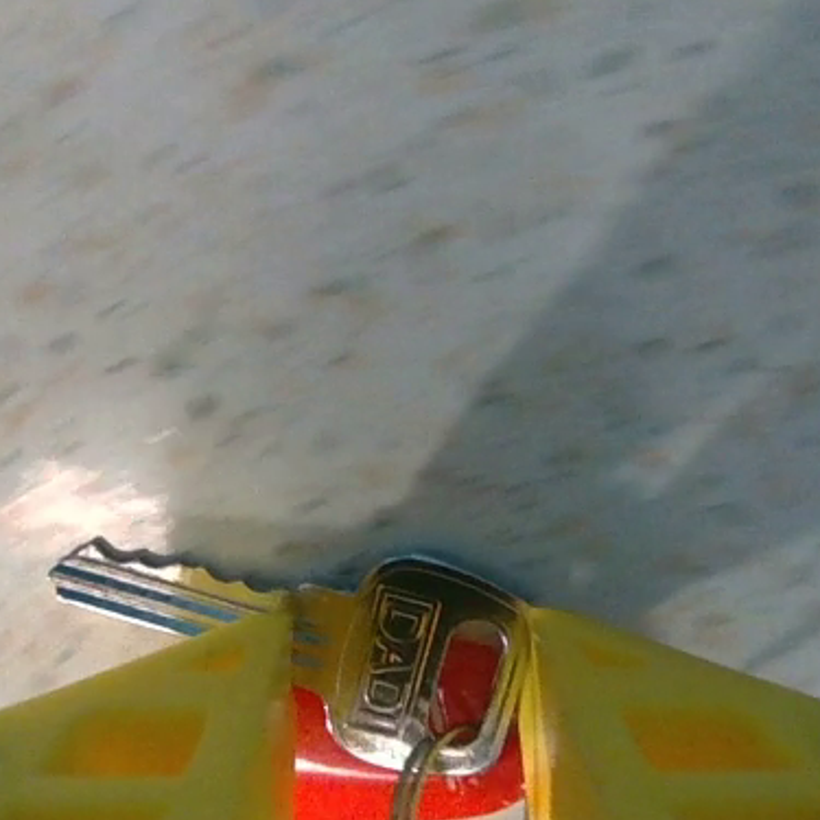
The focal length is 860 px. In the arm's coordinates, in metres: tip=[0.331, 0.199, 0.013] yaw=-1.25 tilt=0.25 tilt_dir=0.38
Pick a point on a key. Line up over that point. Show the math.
Key: pixel (350, 637)
Going straight down, the gripper lands at: (409, 653)
Gap right in the image ~ -0.007 m
Gap up in the image ~ 0.002 m
Image right, in the arm's axes = (cos(yaw), sin(yaw)) = (cos(-1.25), sin(-1.25)) = (0.315, -0.949)
Image up, in the arm's axes = (-sin(yaw), cos(yaw)) = (0.949, 0.315)
Move = gap right * image right + gap up * image up = -0.007 * (0.315, -0.949) + 0.002 * (0.949, 0.315) = (0.000, 0.007) m
Target = tip + move = (0.331, 0.199) + (0.000, 0.007) = (0.331, 0.206) m
Distance to move = sqrt(0.000**2 + 0.007**2) = 0.007 m
Already lined up (within 0.02 m)? 0.007 < 0.02, so yes
